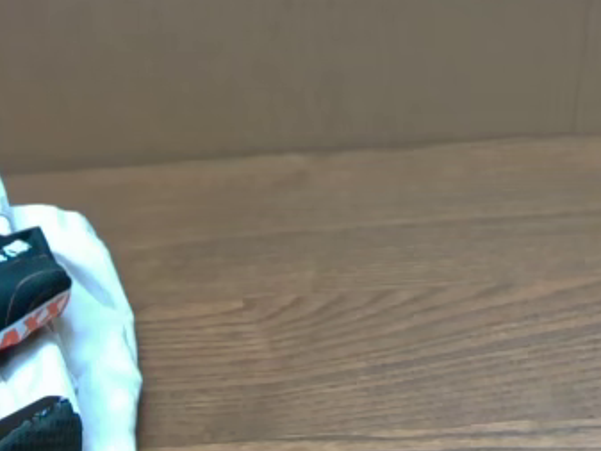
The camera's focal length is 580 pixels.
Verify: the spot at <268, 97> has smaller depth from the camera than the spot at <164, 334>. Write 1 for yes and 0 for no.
0

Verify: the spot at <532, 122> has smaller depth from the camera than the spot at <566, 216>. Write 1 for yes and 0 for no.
0

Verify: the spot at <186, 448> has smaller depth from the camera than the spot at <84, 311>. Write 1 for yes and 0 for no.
1

